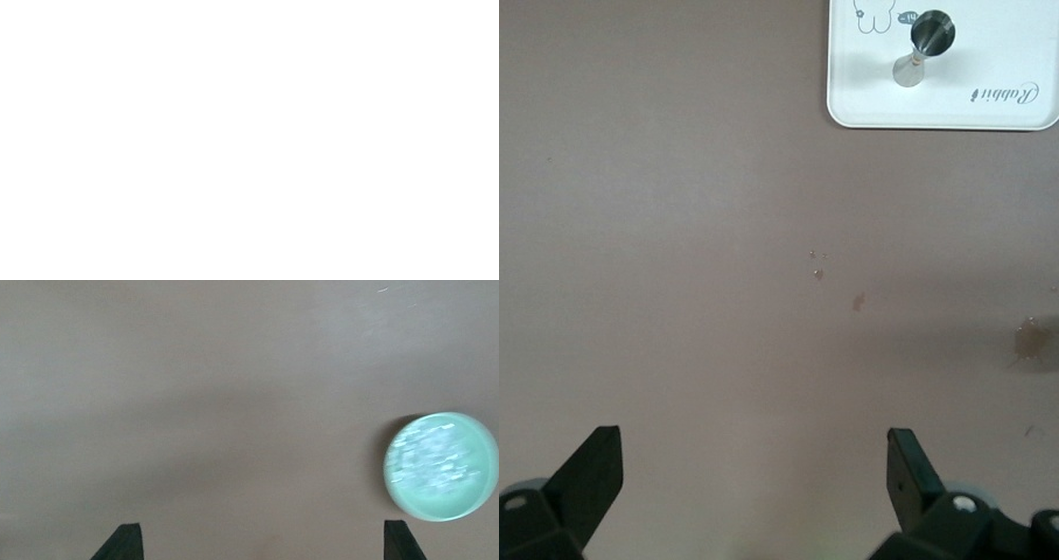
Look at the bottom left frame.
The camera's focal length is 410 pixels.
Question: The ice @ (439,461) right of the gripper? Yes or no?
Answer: yes

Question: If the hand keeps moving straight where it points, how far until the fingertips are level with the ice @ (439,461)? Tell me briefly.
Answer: About 14.0 inches along the axis.

